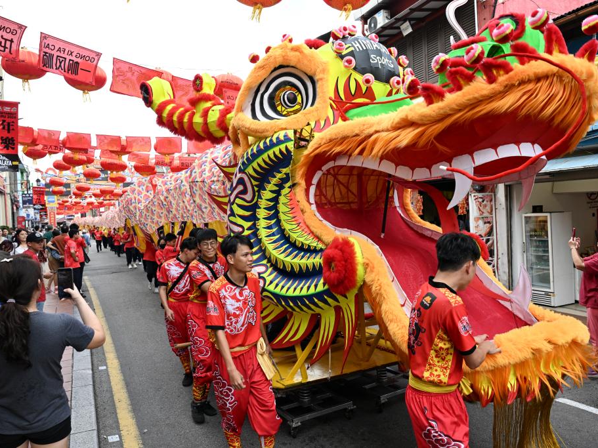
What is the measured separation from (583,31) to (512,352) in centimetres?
148

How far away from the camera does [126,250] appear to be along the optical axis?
1679 cm

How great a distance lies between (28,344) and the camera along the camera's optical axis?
6.68ft

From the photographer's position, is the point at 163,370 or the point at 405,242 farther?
the point at 163,370

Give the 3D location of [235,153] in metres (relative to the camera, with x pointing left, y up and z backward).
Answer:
(0.58, 0.64, -4.33)

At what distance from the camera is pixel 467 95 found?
2.18m

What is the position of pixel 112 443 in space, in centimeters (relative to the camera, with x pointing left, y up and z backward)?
(140, -166, -355)

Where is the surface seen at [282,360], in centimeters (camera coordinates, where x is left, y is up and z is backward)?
(14, -121, -417)

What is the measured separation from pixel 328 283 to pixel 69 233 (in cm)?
771

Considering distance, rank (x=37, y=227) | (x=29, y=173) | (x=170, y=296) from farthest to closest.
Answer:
1. (x=29, y=173)
2. (x=37, y=227)
3. (x=170, y=296)

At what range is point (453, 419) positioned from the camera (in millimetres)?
2132

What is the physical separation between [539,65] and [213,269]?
293 cm

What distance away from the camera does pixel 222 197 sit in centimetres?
500

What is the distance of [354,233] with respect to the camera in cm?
332

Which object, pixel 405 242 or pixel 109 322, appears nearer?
pixel 405 242

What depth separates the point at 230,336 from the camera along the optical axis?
2.89 m

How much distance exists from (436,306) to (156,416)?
2.94m

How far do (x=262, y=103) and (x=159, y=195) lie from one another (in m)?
6.39

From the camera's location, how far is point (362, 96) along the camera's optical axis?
12.2ft

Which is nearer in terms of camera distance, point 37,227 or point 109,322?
point 109,322

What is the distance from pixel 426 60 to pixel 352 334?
923 cm

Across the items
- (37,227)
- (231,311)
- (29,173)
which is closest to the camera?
(231,311)

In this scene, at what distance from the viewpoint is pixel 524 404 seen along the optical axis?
8.41 ft
